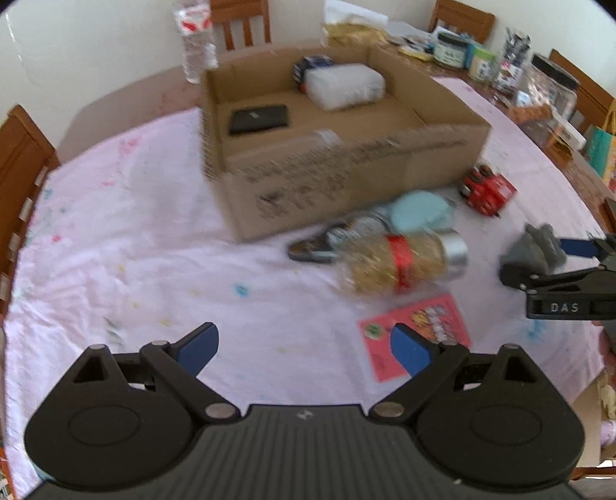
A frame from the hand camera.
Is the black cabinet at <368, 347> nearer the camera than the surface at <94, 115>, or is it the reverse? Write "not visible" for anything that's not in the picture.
not visible

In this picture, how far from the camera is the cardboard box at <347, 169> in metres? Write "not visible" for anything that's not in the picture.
roughly 0.195 meters

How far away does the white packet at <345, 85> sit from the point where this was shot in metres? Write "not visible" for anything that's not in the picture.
roughly 0.287 meters

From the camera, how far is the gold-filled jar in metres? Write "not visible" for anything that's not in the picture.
roughly 0.170 meters

